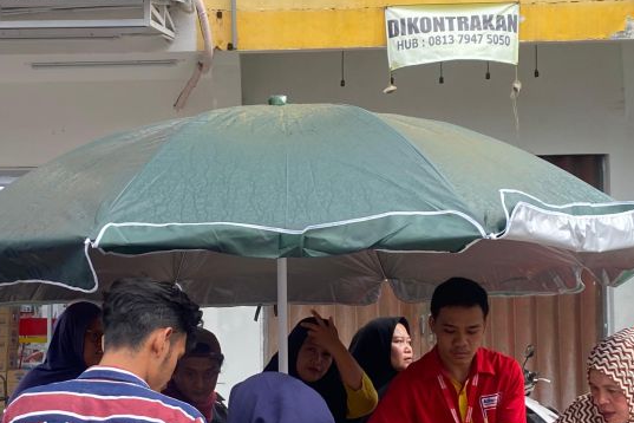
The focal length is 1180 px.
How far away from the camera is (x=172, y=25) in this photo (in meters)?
8.85

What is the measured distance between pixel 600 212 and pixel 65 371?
1.99 meters

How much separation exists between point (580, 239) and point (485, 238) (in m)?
0.43

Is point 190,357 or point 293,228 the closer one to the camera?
point 293,228

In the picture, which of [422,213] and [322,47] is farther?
[322,47]

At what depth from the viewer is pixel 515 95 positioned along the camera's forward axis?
928cm

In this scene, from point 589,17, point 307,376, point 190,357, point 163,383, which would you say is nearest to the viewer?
point 163,383

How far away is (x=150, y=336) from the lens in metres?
2.90

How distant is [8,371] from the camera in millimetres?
9547

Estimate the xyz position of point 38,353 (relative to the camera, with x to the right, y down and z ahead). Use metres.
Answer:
(-2.33, 1.19, 9.71)

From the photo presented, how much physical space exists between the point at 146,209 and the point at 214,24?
18.8ft

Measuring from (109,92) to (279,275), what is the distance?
572cm

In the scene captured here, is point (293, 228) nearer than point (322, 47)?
Yes

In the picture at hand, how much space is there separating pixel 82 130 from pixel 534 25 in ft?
12.1

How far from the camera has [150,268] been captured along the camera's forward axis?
5.30m

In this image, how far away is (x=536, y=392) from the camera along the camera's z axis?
9818 mm

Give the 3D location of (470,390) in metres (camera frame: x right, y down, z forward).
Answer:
(0.66, 0.78, 5.17)

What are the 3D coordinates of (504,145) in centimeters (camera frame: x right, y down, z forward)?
(68, -24, 435)

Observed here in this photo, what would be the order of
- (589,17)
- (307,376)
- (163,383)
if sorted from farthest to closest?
(589,17) → (307,376) → (163,383)

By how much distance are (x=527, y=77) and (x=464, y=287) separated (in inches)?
203

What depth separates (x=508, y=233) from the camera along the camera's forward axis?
3406mm

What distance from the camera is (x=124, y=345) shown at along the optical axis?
2.89 meters

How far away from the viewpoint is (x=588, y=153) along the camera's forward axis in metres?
9.84
